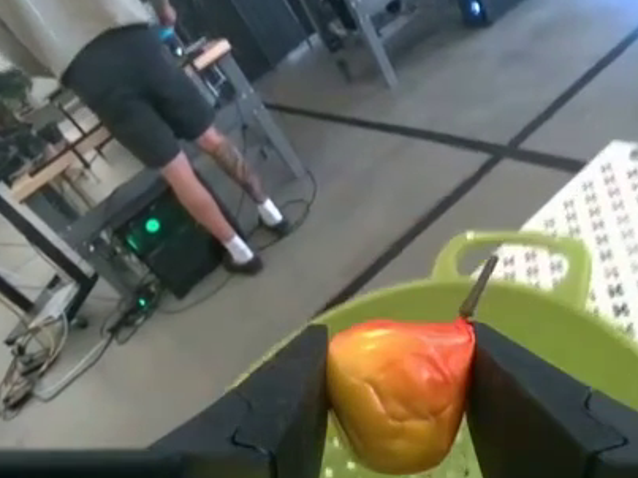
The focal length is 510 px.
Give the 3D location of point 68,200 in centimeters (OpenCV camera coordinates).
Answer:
(-136.0, -20.9, 290.0)

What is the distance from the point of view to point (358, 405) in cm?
8.6

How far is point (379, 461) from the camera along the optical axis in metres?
0.09

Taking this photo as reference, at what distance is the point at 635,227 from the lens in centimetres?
22.6

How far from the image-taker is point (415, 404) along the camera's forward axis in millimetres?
85

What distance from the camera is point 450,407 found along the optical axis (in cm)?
8.7

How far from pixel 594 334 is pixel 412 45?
407.6 cm

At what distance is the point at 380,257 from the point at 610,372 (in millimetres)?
2009

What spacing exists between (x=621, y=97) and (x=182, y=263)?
229.5cm

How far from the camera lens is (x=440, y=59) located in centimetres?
339.1

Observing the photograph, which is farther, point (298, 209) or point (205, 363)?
point (298, 209)

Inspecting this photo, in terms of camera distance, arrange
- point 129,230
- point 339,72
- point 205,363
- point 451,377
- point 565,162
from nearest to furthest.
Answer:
point 451,377 < point 565,162 < point 205,363 < point 129,230 < point 339,72

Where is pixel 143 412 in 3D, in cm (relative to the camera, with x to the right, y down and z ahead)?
(-74.9, 74.5, 222.0)

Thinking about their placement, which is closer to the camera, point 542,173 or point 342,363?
point 342,363

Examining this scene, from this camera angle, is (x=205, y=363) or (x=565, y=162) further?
(x=205, y=363)

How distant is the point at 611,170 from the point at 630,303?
9.5 centimetres

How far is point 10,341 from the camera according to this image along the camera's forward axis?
11.643 ft

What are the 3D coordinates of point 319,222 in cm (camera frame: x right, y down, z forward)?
(0.5, -8.3, 264.0)

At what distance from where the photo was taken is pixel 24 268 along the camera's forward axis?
3.71 meters

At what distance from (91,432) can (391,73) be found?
278.1 cm

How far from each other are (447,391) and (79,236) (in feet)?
9.62

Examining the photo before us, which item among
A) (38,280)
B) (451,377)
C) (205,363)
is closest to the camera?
(451,377)

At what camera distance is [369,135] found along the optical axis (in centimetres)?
309.4
